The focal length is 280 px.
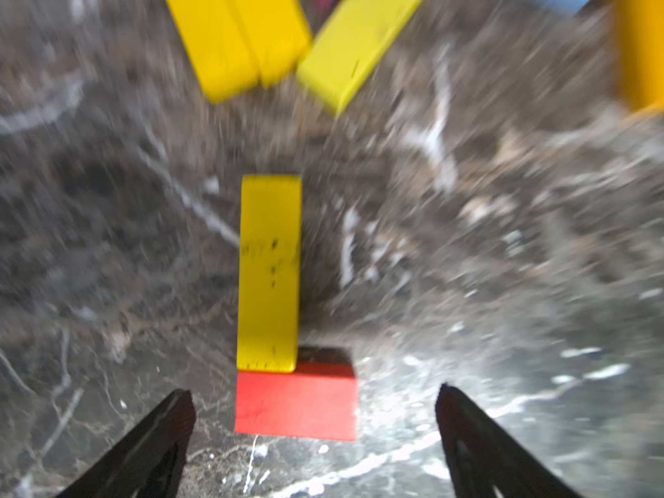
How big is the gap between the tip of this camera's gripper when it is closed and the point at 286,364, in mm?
45

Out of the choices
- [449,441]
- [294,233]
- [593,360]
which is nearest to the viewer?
[449,441]

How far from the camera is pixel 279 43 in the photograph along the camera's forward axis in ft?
0.450

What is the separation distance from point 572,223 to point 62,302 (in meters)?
0.283

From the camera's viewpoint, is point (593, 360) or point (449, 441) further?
point (593, 360)

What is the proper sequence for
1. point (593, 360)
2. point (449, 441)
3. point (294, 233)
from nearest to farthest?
point (449, 441)
point (294, 233)
point (593, 360)

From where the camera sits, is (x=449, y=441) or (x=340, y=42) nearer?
(x=449, y=441)

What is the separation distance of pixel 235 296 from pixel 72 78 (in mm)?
151

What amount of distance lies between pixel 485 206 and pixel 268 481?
7.16 inches

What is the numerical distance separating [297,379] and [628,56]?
0.224 metres

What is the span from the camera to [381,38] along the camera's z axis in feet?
0.457

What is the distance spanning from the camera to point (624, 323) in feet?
0.520

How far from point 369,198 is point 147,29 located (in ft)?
0.508

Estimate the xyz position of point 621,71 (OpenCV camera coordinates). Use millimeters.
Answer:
(150, -87, 155)

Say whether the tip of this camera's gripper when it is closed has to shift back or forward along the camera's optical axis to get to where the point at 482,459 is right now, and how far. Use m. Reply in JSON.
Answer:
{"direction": "back", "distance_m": 0.021}

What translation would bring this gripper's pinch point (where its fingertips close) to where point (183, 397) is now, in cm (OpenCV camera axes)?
(-4.0, -0.3, -0.9)

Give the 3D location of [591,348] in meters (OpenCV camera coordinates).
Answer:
(0.134, 0.048, 0.158)

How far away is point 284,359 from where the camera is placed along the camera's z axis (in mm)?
138

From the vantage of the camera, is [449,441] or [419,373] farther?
[419,373]

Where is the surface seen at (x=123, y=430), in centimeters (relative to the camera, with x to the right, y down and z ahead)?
(-11.8, 9.5, 15.0)

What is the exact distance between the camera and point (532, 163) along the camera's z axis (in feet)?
0.511

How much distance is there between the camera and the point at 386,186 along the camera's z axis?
15.4 cm

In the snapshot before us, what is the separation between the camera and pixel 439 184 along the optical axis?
154 mm

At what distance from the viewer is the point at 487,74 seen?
0.507 feet

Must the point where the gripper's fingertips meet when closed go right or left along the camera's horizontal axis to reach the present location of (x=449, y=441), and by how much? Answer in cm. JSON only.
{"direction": "right", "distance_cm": 4.4}

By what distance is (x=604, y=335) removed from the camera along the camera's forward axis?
0.519 ft

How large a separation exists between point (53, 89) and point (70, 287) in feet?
0.352
